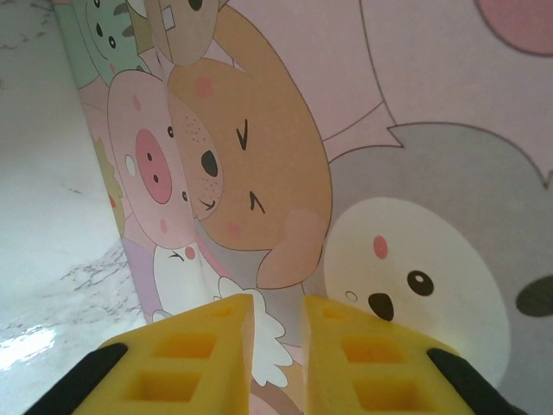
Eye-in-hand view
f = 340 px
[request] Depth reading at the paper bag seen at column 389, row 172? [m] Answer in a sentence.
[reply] I'd say 0.058 metres.
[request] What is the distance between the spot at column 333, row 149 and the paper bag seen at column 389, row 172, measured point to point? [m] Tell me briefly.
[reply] Roughly 0.012 metres.
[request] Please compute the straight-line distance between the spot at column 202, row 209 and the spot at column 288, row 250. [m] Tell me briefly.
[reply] About 0.032 metres, straight-line.
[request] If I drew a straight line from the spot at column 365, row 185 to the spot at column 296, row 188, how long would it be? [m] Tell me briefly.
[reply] Somewhere around 0.017 metres.
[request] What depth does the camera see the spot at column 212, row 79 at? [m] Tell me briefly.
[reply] Roughly 0.079 metres from the viewpoint.
